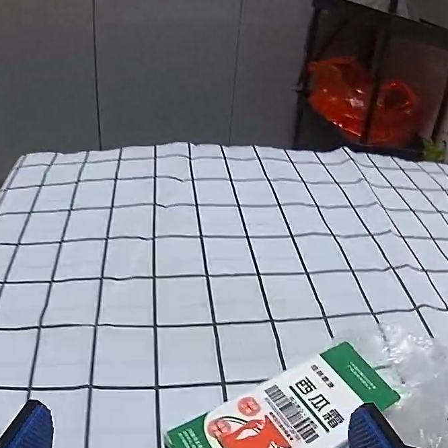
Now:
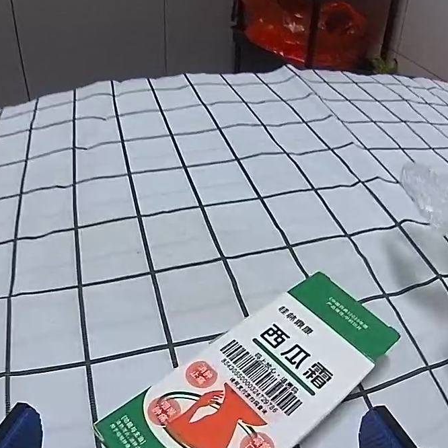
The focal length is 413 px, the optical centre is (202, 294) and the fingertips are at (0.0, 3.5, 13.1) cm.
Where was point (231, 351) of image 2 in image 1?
[272, 393]
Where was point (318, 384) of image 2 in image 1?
[332, 424]
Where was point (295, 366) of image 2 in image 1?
[317, 410]
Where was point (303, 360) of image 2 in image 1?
[324, 406]
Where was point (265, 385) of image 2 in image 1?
[294, 420]
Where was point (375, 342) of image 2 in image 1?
[380, 400]
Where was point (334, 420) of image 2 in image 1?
out of view
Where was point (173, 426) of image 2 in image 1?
[225, 440]
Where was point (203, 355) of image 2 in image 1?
[251, 393]
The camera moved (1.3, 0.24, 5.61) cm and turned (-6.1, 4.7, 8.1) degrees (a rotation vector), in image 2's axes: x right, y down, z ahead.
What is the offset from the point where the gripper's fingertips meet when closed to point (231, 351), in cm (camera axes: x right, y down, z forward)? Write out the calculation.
Same point in image 1: (272, 393)
Lens distortion: too large to triangulate
Depth ~ 15.6 cm
Right of the camera = (x - centre x) * depth / focal length = (231 - 202) * 15.6 / 413 = 1.1 cm
Down from the camera = (y - centre y) * depth / focal length = (351 - 294) * 15.6 / 413 = 2.2 cm
Offset = (right, down, depth) - fingertips = (1.1, 2.2, 15.6) - (0.0, 3.5, 13.1) = (1.1, -1.3, 2.5) cm
If I closed now, would that point be between the fingertips? no
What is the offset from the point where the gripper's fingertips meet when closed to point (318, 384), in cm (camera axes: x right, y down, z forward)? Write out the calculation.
Same point in image 1: (332, 424)
Lens distortion: too large to triangulate
Depth ~ 14.6 cm
Right of the camera ~ 4.3 cm
Down from the camera ~ 3.3 cm
Offset = (right, down, depth) - fingertips = (4.3, 3.3, 14.6) - (0.0, 3.5, 13.1) = (4.3, -0.2, 1.5) cm
If I closed now, would that point be between the fingertips? maybe
